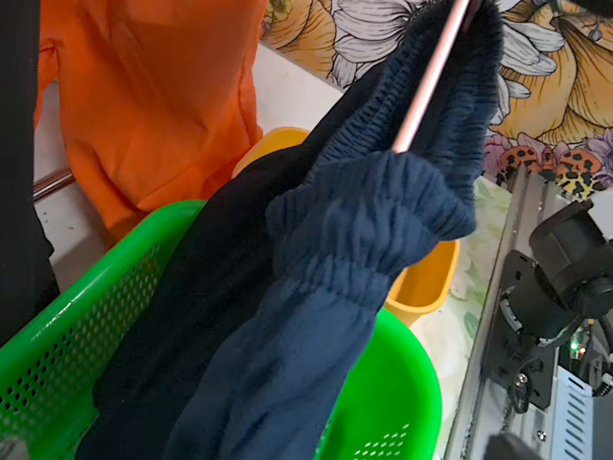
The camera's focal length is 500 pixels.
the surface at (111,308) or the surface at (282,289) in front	The surface at (282,289).
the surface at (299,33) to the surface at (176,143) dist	51.9 centimetres.
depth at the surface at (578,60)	73.1 centimetres.
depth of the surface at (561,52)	73.4 centimetres.
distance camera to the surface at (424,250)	17.2 centimetres.
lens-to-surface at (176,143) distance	45.5 centimetres.
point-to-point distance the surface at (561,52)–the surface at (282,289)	74.0 centimetres.
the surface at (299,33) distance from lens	89.1 centimetres.
